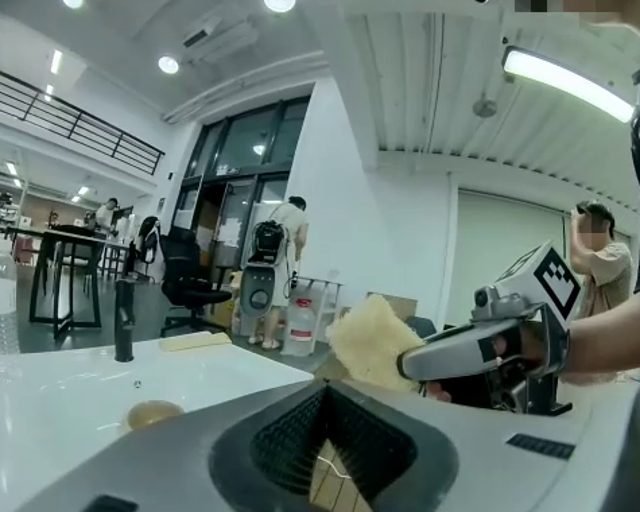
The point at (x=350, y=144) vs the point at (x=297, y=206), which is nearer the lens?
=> the point at (x=297, y=206)
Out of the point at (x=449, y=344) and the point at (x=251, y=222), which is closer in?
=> the point at (x=449, y=344)
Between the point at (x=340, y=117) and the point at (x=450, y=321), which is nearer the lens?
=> the point at (x=450, y=321)
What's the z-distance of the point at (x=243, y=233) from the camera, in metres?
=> 3.70 m
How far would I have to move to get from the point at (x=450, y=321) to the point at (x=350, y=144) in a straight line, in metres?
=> 2.83 m
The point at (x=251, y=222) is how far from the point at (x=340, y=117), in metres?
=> 2.40 m
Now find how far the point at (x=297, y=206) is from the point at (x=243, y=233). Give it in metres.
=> 1.91 m
